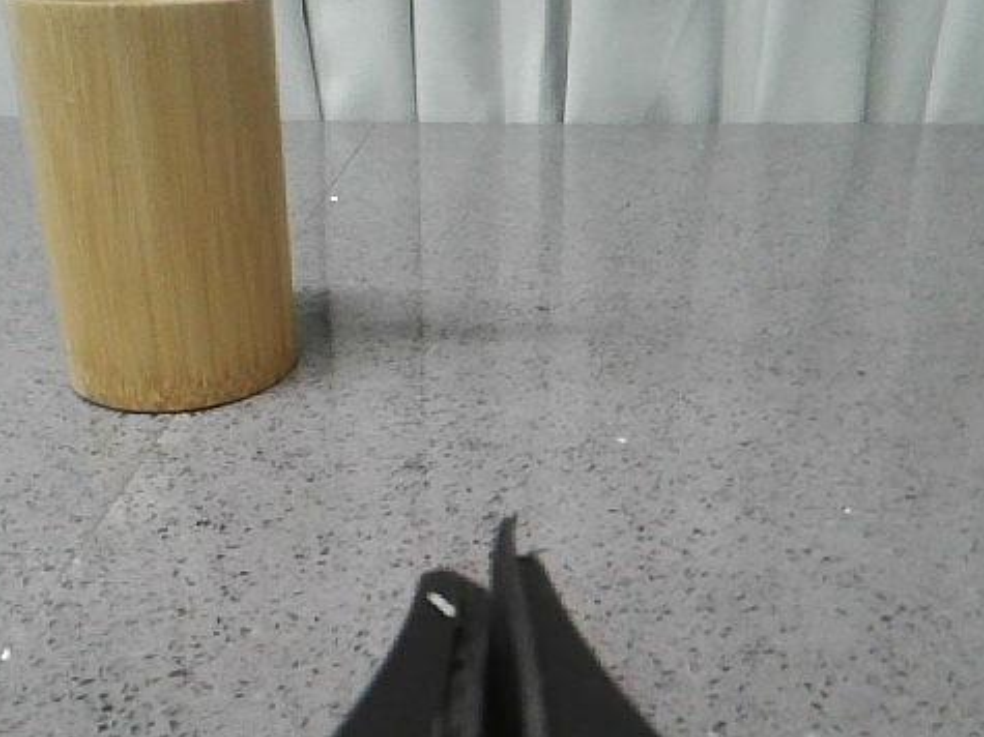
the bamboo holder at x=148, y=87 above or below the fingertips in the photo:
Above
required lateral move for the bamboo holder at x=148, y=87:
Left
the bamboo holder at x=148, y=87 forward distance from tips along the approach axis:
0.210 metres
